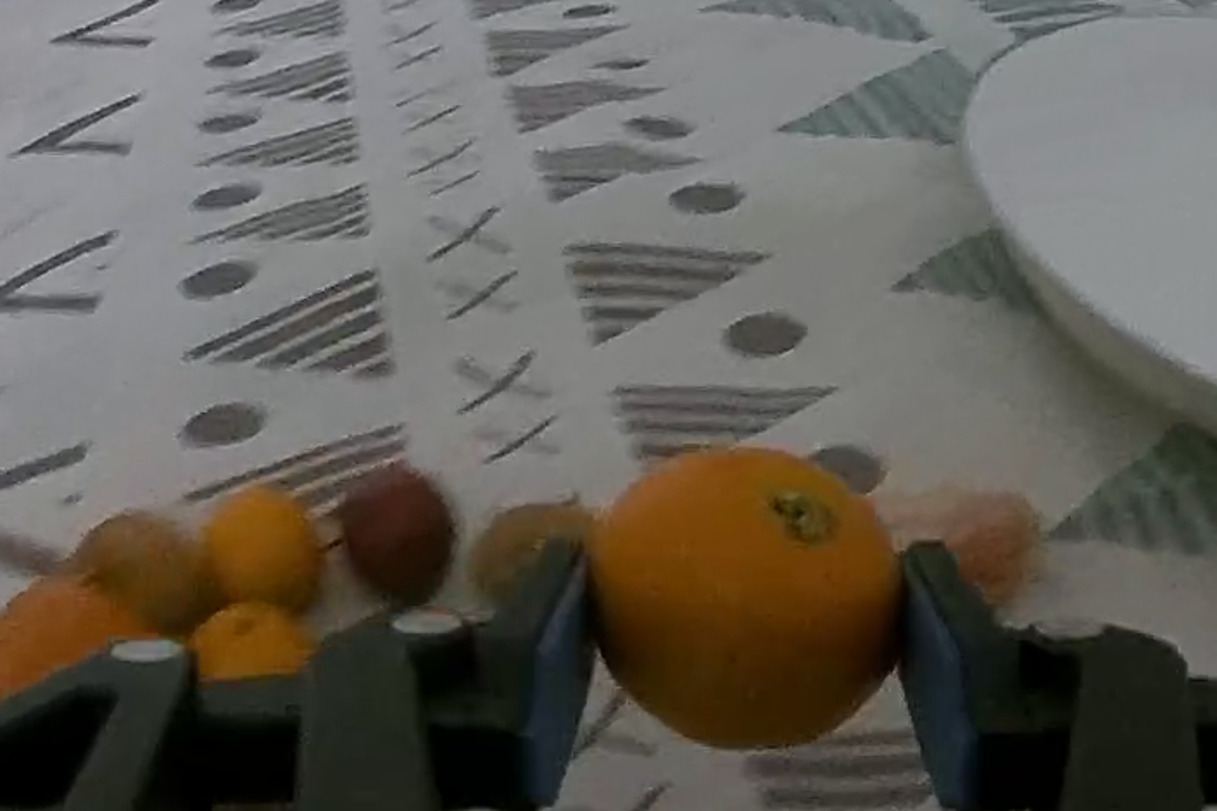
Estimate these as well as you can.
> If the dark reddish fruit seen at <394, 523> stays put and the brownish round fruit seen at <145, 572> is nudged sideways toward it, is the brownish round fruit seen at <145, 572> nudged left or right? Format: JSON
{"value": "right"}
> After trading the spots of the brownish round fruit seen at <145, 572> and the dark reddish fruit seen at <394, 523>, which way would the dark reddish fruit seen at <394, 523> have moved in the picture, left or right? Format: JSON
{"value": "left"}
